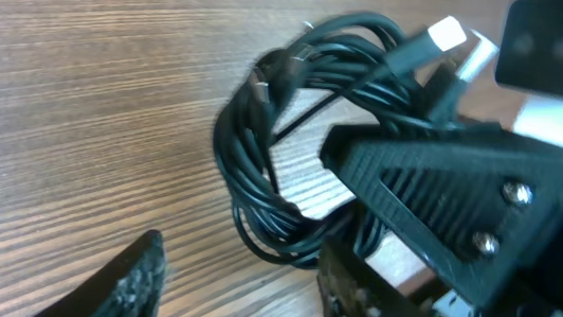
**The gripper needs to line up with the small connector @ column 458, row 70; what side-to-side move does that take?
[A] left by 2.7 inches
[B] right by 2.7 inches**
[B] right by 2.7 inches

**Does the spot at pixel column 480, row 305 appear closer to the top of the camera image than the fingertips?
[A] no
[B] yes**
[A] no

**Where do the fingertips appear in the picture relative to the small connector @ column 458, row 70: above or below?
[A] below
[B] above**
[A] below

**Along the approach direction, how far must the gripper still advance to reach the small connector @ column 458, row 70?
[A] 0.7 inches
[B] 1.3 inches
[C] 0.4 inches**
[B] 1.3 inches

